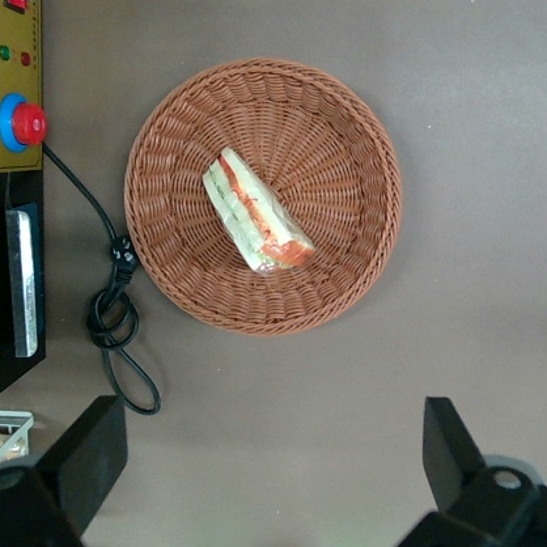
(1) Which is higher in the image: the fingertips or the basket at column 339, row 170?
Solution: the basket at column 339, row 170
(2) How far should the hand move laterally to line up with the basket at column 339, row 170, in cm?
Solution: right: 4.0 centimetres
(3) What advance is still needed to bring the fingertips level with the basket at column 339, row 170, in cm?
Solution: roughly 42.0 centimetres
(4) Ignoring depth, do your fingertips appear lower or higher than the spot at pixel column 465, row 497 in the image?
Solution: higher
